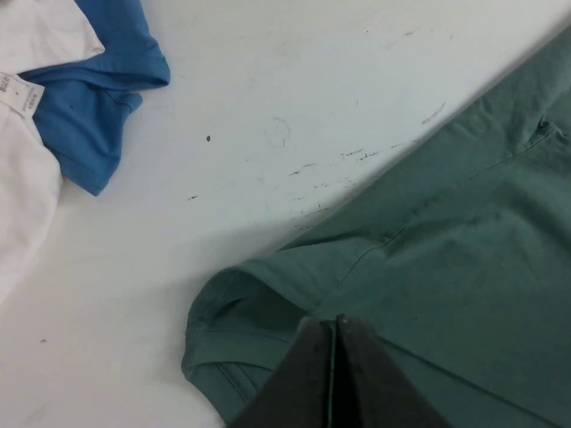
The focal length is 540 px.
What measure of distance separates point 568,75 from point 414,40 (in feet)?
0.419

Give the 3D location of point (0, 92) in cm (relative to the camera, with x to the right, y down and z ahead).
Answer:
(-18.1, -7.8, 36.0)

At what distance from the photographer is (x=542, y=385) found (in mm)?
382

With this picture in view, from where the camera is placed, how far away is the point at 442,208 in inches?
15.97

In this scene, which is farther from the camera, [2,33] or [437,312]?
[437,312]

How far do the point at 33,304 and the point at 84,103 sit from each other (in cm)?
14.9

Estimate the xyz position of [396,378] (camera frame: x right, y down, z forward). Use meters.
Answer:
(0.018, 0.027, 0.086)

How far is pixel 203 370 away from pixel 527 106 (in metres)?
0.320

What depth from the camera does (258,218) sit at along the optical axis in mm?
407

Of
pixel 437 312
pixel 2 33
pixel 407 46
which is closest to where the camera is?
pixel 2 33

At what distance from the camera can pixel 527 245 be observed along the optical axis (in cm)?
40.0

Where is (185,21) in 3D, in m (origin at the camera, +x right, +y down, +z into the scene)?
(-0.078, -0.152, 0.433)

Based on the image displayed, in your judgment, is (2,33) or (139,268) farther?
(139,268)

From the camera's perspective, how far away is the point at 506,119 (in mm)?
417

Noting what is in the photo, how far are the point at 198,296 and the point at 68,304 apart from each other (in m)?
0.092

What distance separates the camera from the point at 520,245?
400mm

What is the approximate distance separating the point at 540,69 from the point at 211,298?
1.037 feet

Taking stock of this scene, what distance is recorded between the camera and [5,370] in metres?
0.391

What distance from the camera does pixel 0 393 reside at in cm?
38.9

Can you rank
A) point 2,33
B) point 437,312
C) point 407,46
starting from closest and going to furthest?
point 2,33 → point 437,312 → point 407,46

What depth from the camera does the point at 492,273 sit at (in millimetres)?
397

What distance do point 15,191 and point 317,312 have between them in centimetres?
22.6
